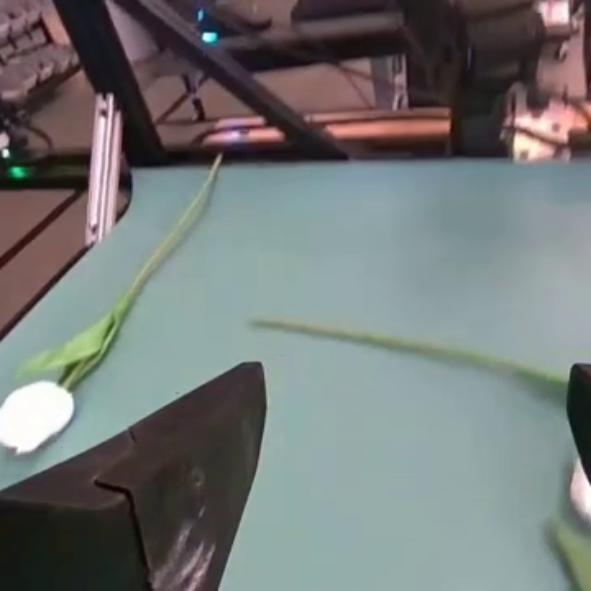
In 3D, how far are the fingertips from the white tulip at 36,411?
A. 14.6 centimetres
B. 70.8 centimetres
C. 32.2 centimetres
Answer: C.
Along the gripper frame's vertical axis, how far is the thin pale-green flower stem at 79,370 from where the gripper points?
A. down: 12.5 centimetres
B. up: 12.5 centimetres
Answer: A.
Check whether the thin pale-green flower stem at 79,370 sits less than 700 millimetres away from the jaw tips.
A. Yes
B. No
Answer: A.
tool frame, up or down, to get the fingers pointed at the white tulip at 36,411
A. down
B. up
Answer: A.
